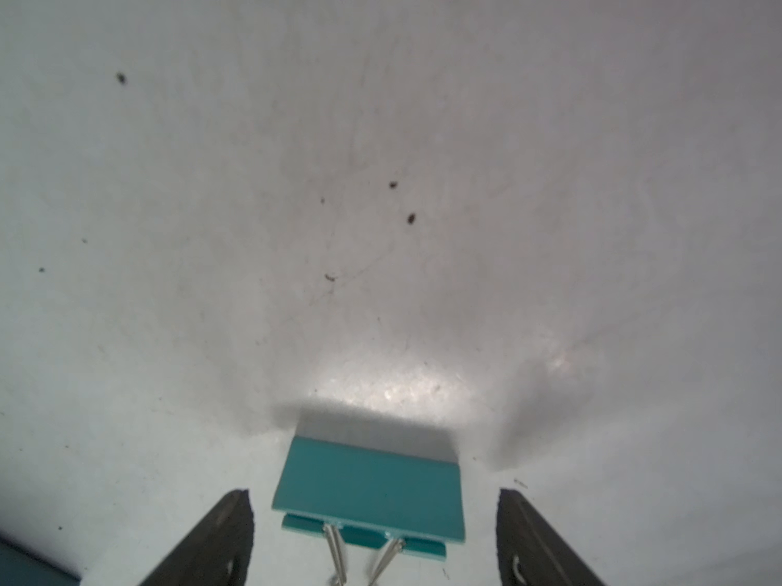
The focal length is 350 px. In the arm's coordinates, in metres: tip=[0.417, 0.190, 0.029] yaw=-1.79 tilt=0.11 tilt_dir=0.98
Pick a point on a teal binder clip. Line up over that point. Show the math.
Teal binder clip: pixel (364, 497)
Going straight down, the gripper lands at: (377, 510)
Error right in the image ≈ -0.005 m
Error up in the image ≈ 0.002 m
Image right, in the arm's axes = (cos(yaw), sin(yaw)) = (cos(-1.79), sin(-1.79)) = (-0.217, -0.976)
Image up, in the arm's axes = (-sin(yaw), cos(yaw)) = (0.976, -0.217)
Move = error right × image right + error up × image up = -0.005 × (-0.217, -0.976) + 0.002 × (0.976, -0.217) = (0.003, 0.004) m
Goal = tip + move = (0.417, 0.190) + (0.003, 0.004) = (0.420, 0.194) m
Length of the move = √(0.003² + 0.004²) = 0.005 m
Lined up already (within 0.02 m)? 0.005 < 0.02, so yes
